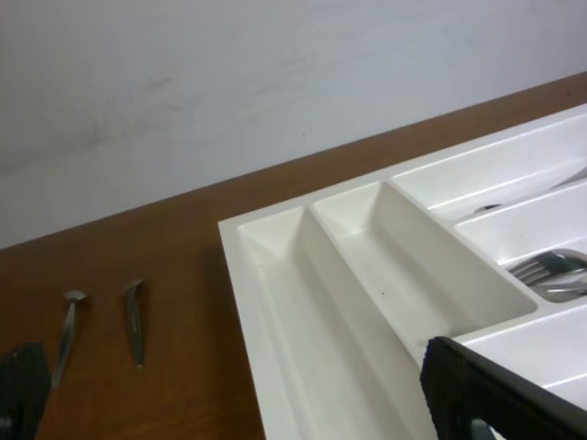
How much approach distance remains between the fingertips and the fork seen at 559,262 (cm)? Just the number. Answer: 18.2
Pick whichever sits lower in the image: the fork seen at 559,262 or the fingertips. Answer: the fingertips
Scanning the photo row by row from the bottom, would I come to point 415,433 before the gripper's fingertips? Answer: yes
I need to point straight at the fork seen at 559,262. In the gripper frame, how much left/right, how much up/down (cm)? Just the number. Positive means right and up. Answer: 24.2, -8.6
